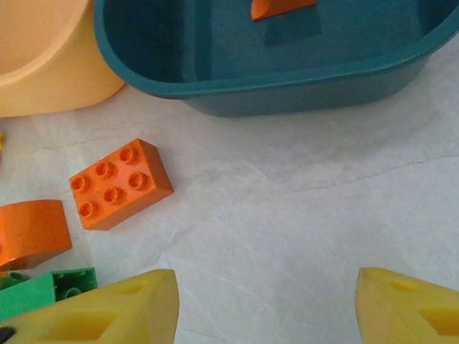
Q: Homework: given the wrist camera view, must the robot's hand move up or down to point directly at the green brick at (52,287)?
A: down
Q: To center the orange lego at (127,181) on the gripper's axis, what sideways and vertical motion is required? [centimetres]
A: 7.1 to the left and 2.6 down
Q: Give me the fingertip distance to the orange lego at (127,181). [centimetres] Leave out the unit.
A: 12.2
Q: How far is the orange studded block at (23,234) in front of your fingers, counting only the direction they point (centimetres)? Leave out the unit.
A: 8.9
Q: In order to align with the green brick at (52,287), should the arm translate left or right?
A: left
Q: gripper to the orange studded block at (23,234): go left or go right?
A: left
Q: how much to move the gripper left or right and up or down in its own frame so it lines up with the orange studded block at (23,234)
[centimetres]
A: 13.1 to the left and 5.7 down
